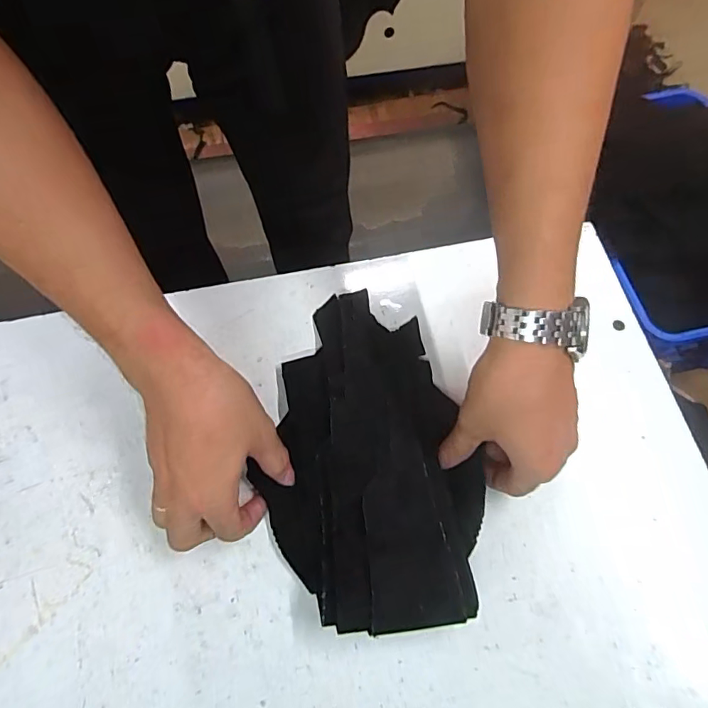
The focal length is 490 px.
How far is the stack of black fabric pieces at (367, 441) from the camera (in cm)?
38.1
